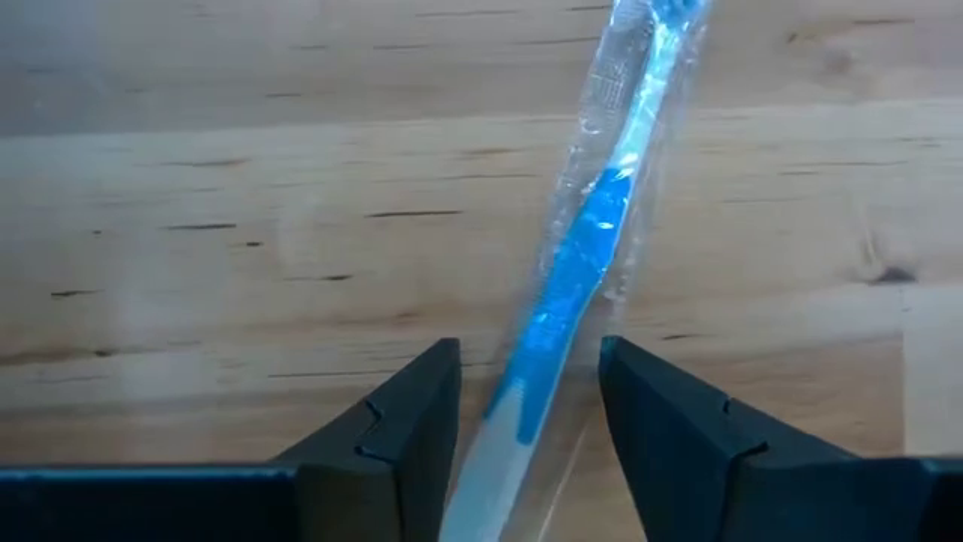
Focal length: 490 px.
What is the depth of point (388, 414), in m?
0.07
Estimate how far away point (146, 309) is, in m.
0.10
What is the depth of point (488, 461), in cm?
11.1
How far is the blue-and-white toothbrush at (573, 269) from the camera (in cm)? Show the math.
Actual span ≈ 1.2 cm
Endpoints: (552, 261), (601, 281)
Span in the image = sqrt((601 - 552)^2 + (281 - 261)^2) = 53 px
Distance from the camera = focal length * actual span / span in the image = 490 * 1.2 / 53 = 11.1 cm
